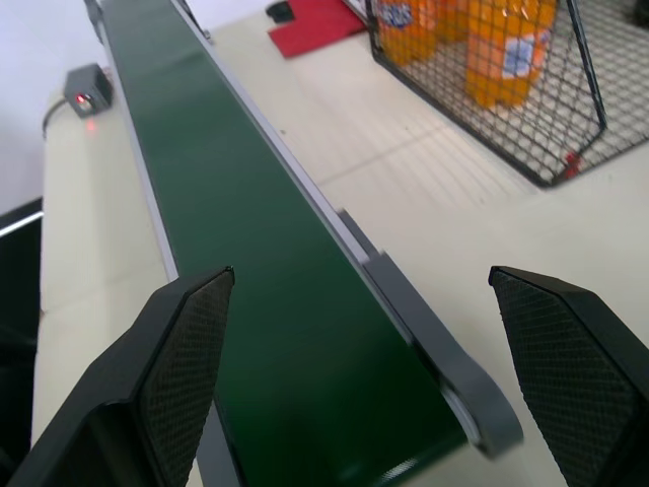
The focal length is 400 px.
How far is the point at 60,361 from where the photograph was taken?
28.0 cm

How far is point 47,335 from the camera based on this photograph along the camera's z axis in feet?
0.976

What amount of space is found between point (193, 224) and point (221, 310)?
12.6 centimetres

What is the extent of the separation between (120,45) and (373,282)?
385 millimetres

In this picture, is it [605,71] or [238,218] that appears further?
[605,71]

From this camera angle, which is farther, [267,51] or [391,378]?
[267,51]

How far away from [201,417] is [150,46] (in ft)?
1.300

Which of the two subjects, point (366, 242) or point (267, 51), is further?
point (267, 51)

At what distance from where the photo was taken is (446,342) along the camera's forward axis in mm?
146

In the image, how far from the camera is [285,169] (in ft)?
0.734

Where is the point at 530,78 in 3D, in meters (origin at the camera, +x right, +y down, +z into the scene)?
(0.167, -0.134, 0.320)

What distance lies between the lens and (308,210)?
201 millimetres

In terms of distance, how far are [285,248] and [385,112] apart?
0.776ft

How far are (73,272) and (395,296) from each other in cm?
29.1

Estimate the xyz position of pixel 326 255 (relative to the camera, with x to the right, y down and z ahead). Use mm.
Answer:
(1, 5, 182)

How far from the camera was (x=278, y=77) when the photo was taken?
45.0cm

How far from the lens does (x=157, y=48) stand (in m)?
0.367

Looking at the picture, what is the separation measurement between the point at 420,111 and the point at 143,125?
0.236 meters

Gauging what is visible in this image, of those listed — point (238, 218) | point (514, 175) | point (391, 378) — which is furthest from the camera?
point (514, 175)

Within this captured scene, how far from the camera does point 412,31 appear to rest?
1.242 ft

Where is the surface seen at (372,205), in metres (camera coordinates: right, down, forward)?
(0.037, -0.030, 0.306)

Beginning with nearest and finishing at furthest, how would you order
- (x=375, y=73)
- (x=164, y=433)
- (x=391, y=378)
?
(x=164, y=433) < (x=391, y=378) < (x=375, y=73)

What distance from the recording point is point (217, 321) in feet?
0.304
